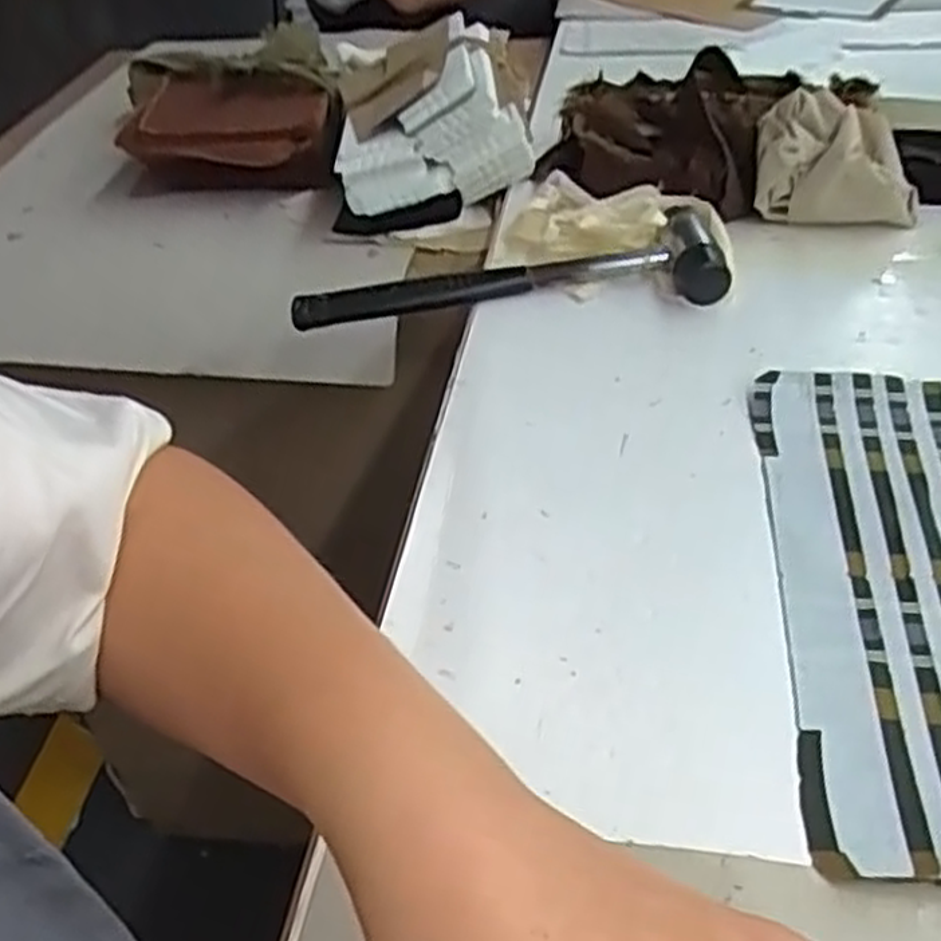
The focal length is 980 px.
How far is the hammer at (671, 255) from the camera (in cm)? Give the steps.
Edges: (292, 302), (732, 275)
True size across the view ~ 24.9 cm
Size in pixels = sqrt((732 - 292)**2 + (302 - 275)**2) = 441 px
Depth = focal length * true size / size in pixels = 980 * 24.9 / 441 = 55.3 cm
